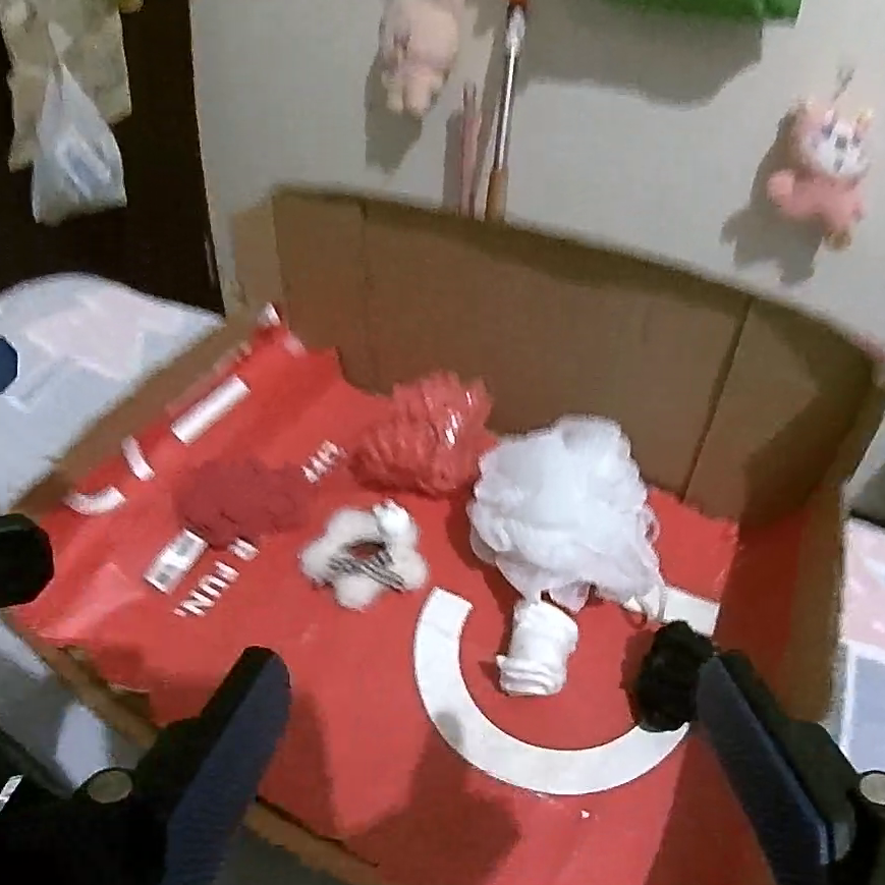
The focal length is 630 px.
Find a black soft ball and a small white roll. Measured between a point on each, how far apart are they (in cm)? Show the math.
Black soft ball: at (670, 677), depth ≈ 25.4 cm
Small white roll: at (538, 652), depth ≈ 26.3 cm
Offset in the image plane ≈ 5.8 cm
Depth offset = 26.3 − 25.4 = 0.9 cm
Distance = √(offset in the image plane² + depth offset²) = √(5.8² + 0.9²) = 5.9 cm
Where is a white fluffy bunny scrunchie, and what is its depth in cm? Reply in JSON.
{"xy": [365, 555], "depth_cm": 31.1}
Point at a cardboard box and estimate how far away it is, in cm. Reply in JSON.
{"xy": [782, 372], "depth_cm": 28.2}
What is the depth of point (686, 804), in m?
0.235
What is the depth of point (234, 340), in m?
0.364
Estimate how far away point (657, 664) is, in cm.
25.9
